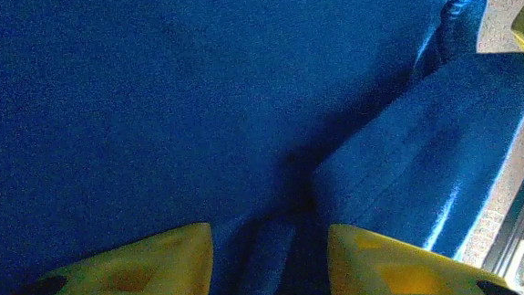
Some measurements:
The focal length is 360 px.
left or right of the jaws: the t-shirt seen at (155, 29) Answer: left
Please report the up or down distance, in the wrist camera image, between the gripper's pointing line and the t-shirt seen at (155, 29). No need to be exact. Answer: 5 centimetres up
